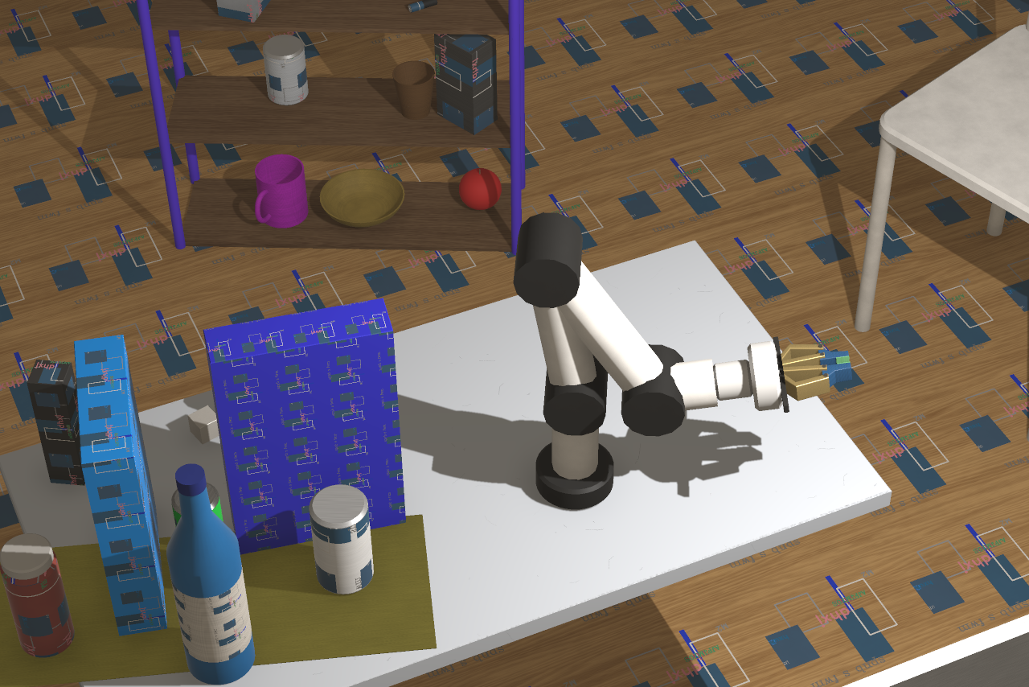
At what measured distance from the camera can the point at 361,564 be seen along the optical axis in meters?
2.381

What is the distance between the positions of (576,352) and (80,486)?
643mm

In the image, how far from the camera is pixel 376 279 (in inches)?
151.62

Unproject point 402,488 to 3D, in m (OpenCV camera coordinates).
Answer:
(-0.131, 0.169, 2.445)

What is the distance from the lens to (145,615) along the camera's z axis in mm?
2352

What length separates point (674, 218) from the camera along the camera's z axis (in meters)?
3.969

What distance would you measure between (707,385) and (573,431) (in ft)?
0.553

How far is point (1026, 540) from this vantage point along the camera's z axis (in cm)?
338.2

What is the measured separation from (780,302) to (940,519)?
0.566m

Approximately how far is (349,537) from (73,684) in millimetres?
1026

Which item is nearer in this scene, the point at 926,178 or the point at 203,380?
the point at 203,380

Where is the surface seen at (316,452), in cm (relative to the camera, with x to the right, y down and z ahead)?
(-22.4, 12.3, 236.8)

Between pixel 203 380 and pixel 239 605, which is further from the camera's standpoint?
pixel 203 380

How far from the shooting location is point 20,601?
2.273m

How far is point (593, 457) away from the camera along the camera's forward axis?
2478 mm

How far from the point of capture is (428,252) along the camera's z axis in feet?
12.806

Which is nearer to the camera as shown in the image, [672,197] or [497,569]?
[497,569]

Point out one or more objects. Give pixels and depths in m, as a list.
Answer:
- can [342, 539]: 2.338 m
- bottle [208, 586]: 2.202 m
